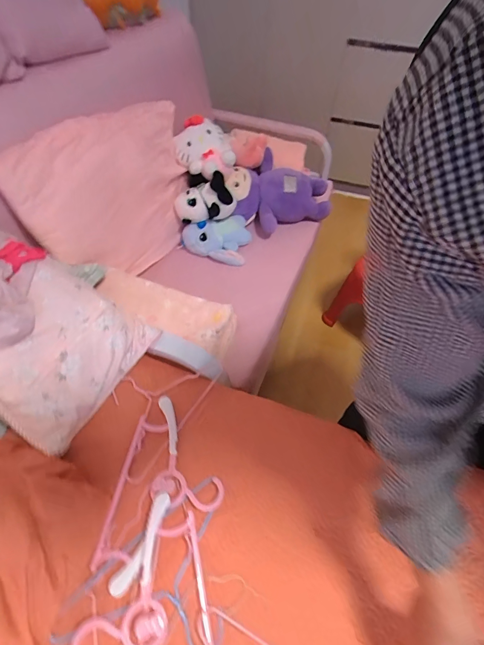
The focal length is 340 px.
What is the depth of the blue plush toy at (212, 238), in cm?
120.1
